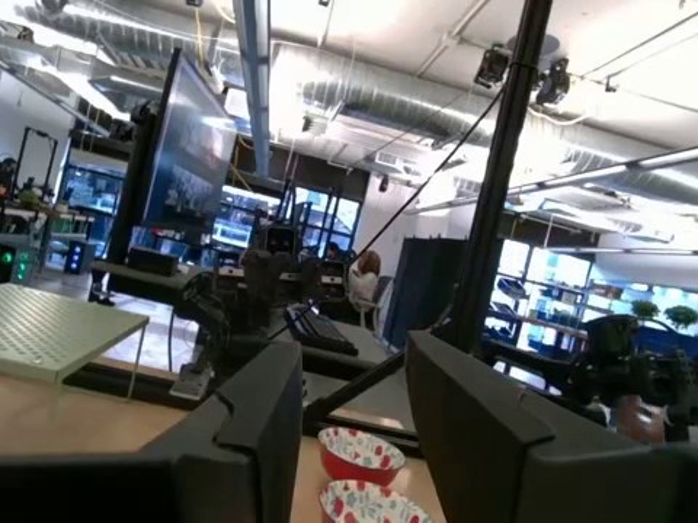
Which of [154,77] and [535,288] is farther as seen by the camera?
[535,288]

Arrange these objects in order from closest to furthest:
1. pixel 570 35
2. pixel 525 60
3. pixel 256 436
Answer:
1. pixel 256 436
2. pixel 525 60
3. pixel 570 35

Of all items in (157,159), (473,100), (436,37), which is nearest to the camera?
(157,159)

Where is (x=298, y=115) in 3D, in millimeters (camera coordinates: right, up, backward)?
(-504, 1443, -4642)

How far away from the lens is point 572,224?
5.732 metres

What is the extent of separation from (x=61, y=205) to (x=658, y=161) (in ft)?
16.950

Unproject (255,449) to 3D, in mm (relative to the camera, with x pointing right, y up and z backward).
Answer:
(-12, -24, -58)

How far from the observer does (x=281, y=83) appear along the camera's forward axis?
3.831 metres

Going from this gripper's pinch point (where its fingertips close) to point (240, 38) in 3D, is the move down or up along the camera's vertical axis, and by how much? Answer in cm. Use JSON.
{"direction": "up", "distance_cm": 133.9}

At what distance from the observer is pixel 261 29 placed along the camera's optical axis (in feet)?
8.608

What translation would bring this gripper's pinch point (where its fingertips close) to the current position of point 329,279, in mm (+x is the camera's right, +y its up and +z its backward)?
(-29, -5, -548)

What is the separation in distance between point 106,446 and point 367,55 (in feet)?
12.636

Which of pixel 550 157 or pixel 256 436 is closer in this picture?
pixel 256 436

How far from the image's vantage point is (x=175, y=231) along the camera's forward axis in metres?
1.240

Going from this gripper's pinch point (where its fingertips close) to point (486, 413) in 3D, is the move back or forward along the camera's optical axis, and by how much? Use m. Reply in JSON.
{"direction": "back", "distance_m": 0.041}

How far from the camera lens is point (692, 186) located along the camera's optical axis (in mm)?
4266

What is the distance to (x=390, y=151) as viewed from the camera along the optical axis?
16.706 feet

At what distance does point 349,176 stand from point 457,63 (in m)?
1.944

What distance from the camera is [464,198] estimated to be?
16.664 ft

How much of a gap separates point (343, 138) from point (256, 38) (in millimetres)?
2273

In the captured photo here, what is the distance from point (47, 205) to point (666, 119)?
17.778 ft

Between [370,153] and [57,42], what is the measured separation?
316.5cm

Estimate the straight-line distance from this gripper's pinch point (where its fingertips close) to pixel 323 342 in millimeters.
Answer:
1025

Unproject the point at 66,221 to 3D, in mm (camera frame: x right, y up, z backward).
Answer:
(-2859, 405, -4504)

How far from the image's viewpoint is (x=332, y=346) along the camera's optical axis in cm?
112.5

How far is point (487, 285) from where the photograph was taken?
79.0 cm

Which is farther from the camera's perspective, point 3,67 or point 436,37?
point 3,67
